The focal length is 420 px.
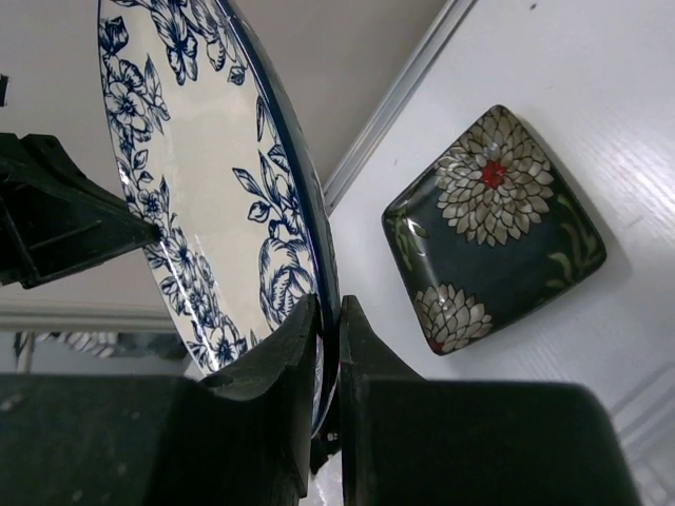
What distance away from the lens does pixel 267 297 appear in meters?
0.193

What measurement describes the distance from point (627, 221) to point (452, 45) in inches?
11.53

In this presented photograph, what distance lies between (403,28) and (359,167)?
189 mm

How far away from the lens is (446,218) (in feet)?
1.463

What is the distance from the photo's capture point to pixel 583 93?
0.359m

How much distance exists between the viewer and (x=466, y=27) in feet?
1.559

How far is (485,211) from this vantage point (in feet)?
1.345

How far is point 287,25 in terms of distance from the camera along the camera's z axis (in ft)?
1.619

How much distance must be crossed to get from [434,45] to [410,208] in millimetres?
213

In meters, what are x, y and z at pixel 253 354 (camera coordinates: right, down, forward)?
(-0.020, 0.023, 0.090)

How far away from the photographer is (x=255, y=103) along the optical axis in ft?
0.540

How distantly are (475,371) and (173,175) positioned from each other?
12.86 inches

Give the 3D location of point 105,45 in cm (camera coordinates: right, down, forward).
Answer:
(-12.6, -10.7, 21.4)

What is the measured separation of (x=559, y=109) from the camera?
1.228ft

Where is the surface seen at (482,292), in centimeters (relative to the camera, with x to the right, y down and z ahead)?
(13.0, 4.1, 39.6)

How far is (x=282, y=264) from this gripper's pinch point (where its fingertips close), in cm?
3.6

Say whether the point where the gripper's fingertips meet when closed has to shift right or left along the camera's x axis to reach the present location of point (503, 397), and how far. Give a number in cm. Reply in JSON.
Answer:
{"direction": "right", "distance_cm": 1.9}

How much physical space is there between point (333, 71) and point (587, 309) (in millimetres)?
414

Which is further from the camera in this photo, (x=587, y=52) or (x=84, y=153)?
(x=84, y=153)

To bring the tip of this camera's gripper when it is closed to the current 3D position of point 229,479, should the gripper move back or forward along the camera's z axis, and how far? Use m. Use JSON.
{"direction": "back", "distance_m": 0.107}

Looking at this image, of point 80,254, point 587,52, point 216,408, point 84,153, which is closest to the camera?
point 216,408

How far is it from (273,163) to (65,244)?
0.642 feet

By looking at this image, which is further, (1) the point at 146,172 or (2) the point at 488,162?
(2) the point at 488,162

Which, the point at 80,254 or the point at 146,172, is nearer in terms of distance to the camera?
the point at 146,172

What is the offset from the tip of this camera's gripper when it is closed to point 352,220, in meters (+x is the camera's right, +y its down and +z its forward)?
(0.014, -0.061, 0.449)

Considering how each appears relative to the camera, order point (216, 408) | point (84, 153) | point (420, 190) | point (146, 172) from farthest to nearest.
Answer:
point (84, 153)
point (420, 190)
point (146, 172)
point (216, 408)

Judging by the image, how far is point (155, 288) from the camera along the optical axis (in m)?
0.769
